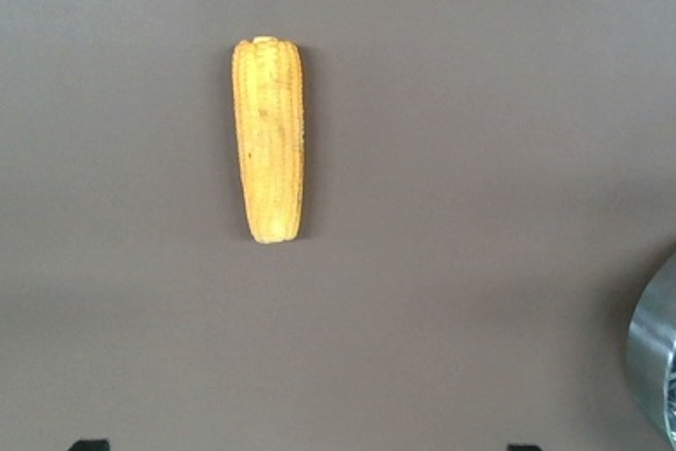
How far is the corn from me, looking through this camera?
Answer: The depth is 0.482 m.
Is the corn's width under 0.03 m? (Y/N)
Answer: N
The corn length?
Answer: Around 0.152 m long.
